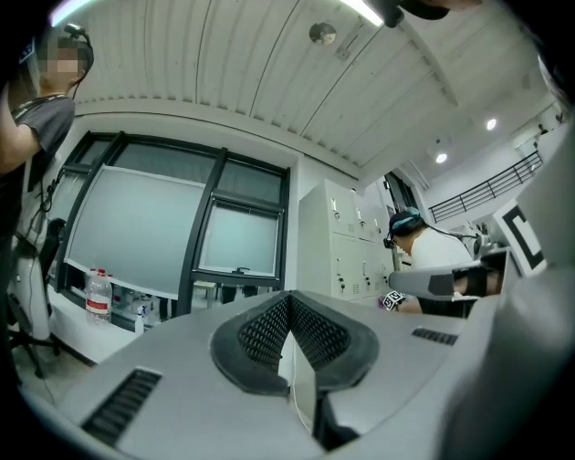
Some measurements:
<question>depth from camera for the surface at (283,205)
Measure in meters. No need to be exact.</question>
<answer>1.69 m.</answer>
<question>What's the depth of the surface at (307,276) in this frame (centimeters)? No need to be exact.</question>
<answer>99 cm.</answer>
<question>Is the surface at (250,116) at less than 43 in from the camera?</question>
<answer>No.</answer>
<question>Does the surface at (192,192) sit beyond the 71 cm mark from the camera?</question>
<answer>Yes.</answer>
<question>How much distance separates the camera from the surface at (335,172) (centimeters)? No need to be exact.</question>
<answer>198 cm.</answer>
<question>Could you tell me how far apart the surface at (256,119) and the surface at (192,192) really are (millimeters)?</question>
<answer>1210 mm.</answer>
